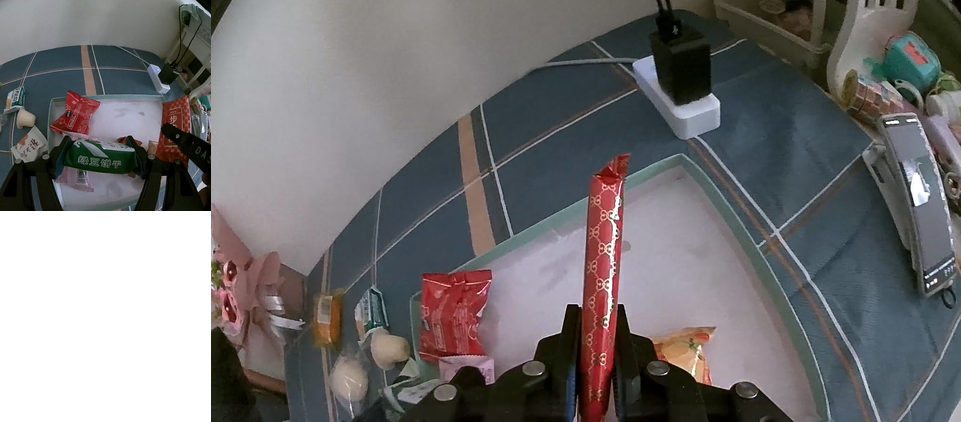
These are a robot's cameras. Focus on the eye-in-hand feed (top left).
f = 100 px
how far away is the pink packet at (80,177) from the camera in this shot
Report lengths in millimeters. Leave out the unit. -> 121
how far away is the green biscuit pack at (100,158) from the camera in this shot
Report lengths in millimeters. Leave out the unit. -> 80
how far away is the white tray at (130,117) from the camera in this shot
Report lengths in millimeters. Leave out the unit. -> 231
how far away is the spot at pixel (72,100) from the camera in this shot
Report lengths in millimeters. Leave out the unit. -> 178
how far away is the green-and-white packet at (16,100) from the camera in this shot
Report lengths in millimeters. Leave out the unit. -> 165
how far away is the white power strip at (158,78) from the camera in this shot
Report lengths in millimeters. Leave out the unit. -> 297
